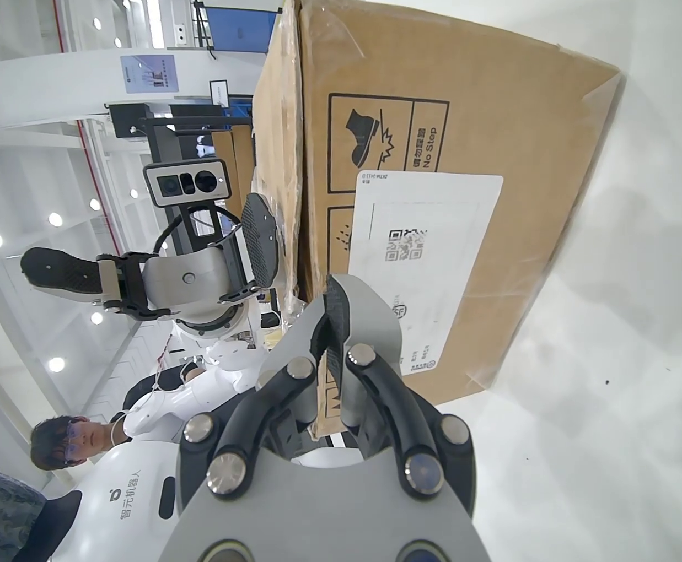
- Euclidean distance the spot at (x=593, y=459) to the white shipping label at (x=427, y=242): 18 cm
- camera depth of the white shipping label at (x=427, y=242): 13 cm
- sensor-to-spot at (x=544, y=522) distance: 20 cm
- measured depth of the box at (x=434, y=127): 10 cm
